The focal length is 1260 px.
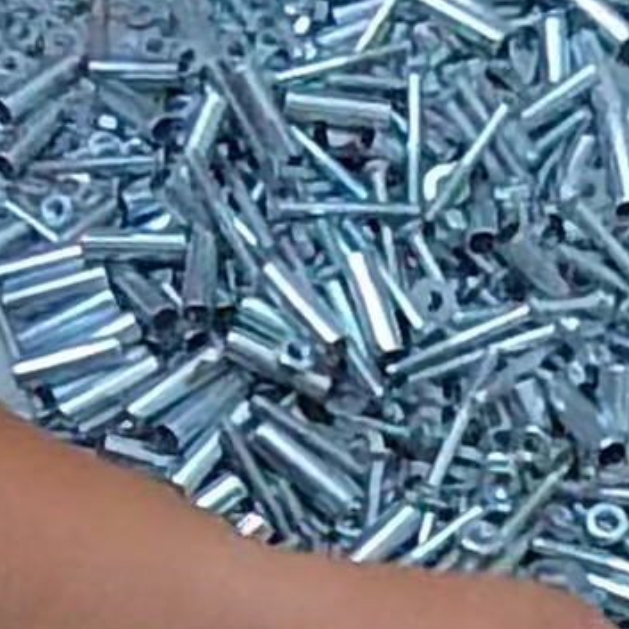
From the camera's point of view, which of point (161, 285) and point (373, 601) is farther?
point (161, 285)

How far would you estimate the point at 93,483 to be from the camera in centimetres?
33.5

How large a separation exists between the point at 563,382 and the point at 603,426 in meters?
0.021

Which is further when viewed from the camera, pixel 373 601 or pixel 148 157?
pixel 148 157

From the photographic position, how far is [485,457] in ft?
1.407

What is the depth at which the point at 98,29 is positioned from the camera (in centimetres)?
52.9

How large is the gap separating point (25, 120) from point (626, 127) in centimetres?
22.9

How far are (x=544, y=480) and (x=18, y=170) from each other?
0.229 m

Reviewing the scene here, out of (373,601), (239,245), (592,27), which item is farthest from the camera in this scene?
(592,27)

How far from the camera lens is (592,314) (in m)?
0.447

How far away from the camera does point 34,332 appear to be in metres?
0.452

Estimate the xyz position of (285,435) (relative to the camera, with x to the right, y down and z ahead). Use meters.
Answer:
(-0.010, 0.041, 0.422)

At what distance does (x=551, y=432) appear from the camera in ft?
1.397

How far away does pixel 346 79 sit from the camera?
0.481 metres

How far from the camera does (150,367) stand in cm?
43.9

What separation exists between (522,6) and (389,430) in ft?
0.638

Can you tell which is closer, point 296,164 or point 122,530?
point 122,530

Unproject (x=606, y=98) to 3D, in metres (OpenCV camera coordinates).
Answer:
(0.109, -0.080, 0.486)

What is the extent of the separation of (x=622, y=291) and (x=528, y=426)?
6.3 cm

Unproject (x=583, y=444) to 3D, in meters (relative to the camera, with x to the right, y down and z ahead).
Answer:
(0.088, 0.043, 0.420)

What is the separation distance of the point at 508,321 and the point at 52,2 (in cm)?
24.1

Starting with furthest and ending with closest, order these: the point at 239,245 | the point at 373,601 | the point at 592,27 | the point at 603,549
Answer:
1. the point at 592,27
2. the point at 239,245
3. the point at 603,549
4. the point at 373,601

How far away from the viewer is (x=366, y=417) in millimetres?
437
